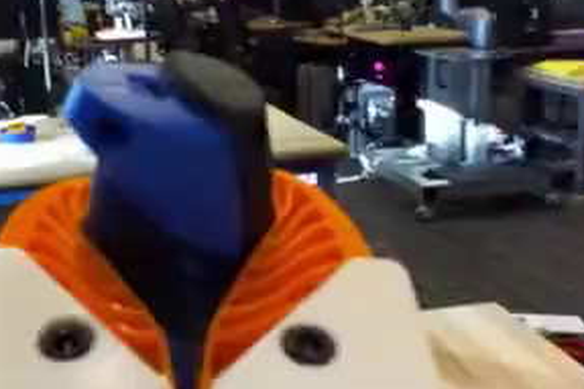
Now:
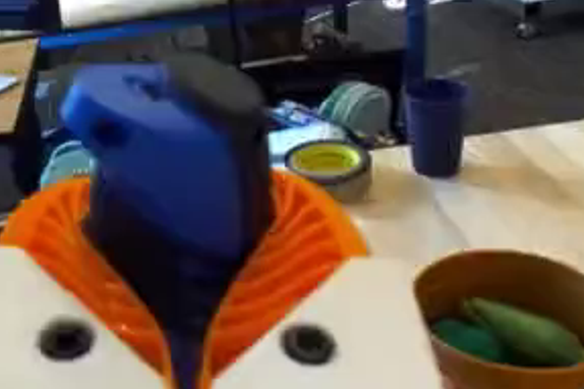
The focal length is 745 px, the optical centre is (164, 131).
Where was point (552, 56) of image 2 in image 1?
[449, 237]
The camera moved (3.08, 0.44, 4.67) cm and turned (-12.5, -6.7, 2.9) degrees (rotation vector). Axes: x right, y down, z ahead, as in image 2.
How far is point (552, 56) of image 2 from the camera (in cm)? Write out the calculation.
In image 1: (449, 237)
Lens distortion: small
Corrected for the turn = (449, 237) rotated by (12.5, 6.7, -2.9) degrees = (554, 57)
Parallax in x = 554 - 552 = 2 px, too small to triangulate
Estimated depth ≈ 342.7 cm
